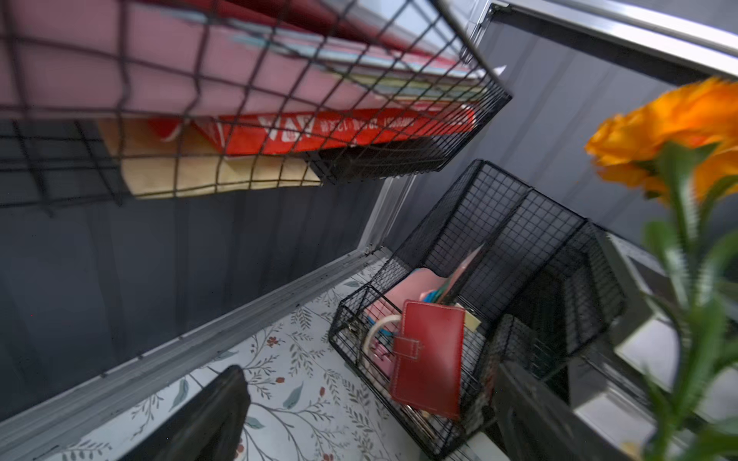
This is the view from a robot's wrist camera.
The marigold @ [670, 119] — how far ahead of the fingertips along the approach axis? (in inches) 3.0 inches
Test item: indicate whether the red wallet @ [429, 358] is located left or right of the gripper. right
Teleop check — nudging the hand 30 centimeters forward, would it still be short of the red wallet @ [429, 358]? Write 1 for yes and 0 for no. 0
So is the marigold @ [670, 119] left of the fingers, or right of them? right
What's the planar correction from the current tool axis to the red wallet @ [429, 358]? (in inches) right by 2.7 inches; down by 6.3 inches
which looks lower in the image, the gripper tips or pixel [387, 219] the gripper tips
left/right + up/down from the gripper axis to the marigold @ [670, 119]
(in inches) right by 5.9 inches; up by 3.0 inches
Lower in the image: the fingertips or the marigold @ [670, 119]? the fingertips
